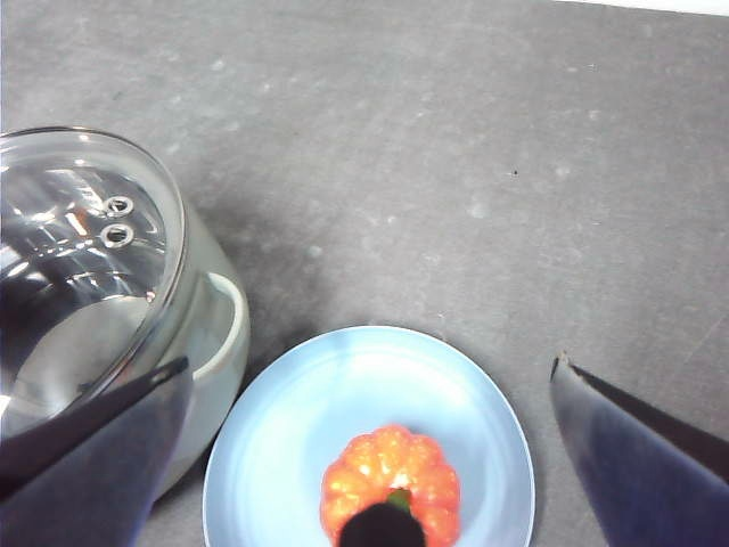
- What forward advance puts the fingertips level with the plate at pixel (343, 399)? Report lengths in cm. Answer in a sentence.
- The along-axis distance from the fingertips to the plate at pixel (343, 399) works out to 18.9 cm.
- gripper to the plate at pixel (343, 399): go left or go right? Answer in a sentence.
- To center on the plate at pixel (343, 399), the arm must translate left.
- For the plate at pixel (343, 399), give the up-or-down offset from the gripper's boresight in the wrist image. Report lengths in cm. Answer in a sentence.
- In the gripper's frame, the plate at pixel (343, 399) sits relative to its pointing line, up or down, at 14.2 cm down.
